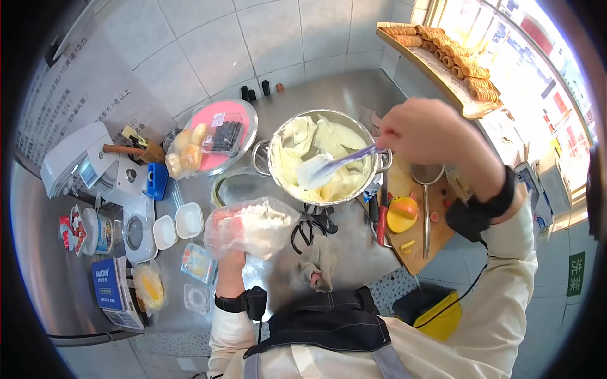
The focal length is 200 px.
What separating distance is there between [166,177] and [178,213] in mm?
204

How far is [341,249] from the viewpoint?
541mm

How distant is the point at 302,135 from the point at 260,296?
39.9cm

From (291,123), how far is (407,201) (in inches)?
15.38

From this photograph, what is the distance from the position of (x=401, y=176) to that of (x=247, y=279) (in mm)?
582

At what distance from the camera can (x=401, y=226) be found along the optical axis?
0.515m

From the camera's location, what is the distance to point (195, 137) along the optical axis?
0.461 meters

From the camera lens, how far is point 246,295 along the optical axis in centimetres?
29.7

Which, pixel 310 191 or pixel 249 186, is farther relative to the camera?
pixel 249 186

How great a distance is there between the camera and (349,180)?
52.5 cm

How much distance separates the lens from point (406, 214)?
512 millimetres

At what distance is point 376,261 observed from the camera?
527 mm

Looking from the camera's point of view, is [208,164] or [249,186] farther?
[249,186]

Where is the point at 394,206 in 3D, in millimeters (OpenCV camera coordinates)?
(252, 44, 520)

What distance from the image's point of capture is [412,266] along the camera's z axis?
0.491m

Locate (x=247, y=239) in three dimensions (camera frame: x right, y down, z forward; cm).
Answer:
(-8.1, 6.6, 25.2)

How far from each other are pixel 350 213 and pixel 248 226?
1.240ft

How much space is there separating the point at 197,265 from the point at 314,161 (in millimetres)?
489

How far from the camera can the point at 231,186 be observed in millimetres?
611

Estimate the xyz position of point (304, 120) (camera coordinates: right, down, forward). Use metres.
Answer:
(-0.007, -0.172, 0.451)
